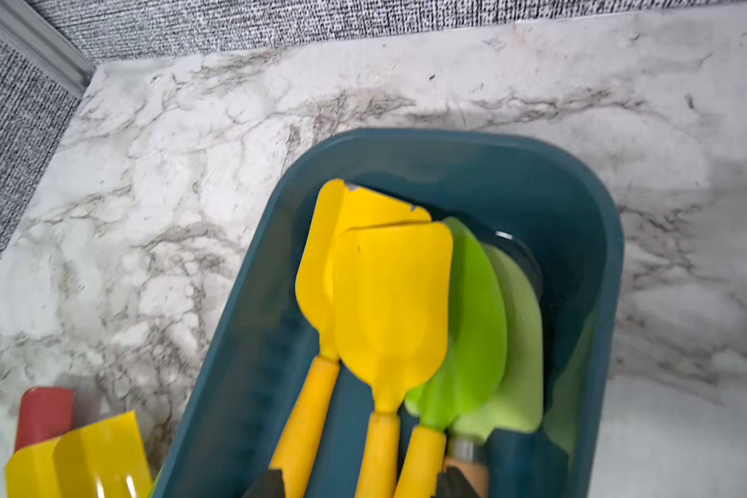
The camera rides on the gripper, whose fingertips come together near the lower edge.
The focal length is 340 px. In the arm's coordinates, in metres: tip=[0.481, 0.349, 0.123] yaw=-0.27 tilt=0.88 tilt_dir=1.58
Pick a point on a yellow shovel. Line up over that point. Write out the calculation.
Yellow shovel: pixel (390, 262)
Going straight down, the gripper lands at: (410, 470)
Error right in the image ≈ -0.005 m
Error up in the image ≈ 0.096 m
Image right, in the arm's axes = (cos(yaw), sin(yaw)) = (cos(-0.27), sin(-0.27)) = (0.964, -0.267)
Image up, in the arm's axes = (-sin(yaw), cos(yaw)) = (0.267, 0.964)
Move = error right × image right + error up × image up = -0.005 × (0.964, -0.267) + 0.096 × (0.267, 0.964) = (0.021, 0.094) m
Goal = tip + move = (0.481, 0.349) + (0.021, 0.094) = (0.502, 0.443) m
Distance to move = √(0.021² + 0.094²) = 0.096 m
Lined up before the move (within 0.02 m)? 0.096 ≥ 0.02, so no
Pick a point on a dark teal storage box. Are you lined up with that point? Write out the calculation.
Dark teal storage box: pixel (515, 185)
Going straight down, the gripper lands at: (410, 470)
Error right in the image ≈ 0.061 m
Error up in the image ≈ 0.122 m
Image right, in the arm's axes = (cos(yaw), sin(yaw)) = (cos(-0.27), sin(-0.27)) = (0.964, -0.267)
Image up, in the arm's axes = (-sin(yaw), cos(yaw)) = (0.267, 0.964)
Move = error right × image right + error up × image up = 0.061 × (0.964, -0.267) + 0.122 × (0.267, 0.964) = (0.091, 0.101) m
Goal = tip + move = (0.481, 0.349) + (0.091, 0.101) = (0.572, 0.450) m
Distance to move = √(0.091² + 0.101²) = 0.136 m
Lined up (within 0.02 m)? 0.136 ≥ 0.02, so no
